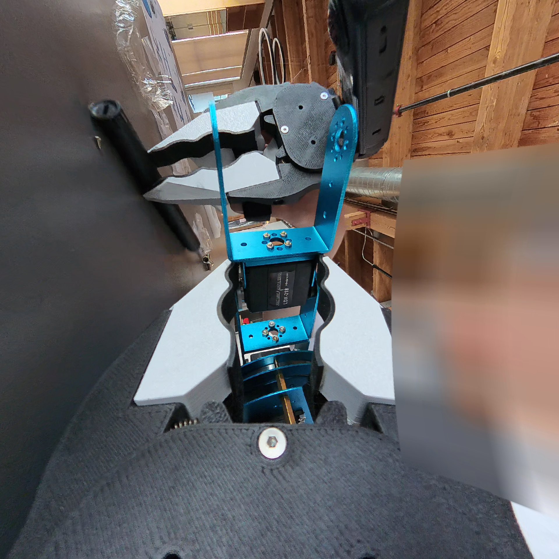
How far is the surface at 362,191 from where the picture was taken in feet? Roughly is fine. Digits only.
10

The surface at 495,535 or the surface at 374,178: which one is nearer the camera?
surface at 495,535

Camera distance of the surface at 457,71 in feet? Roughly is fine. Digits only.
7

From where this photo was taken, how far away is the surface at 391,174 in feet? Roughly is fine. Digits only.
8

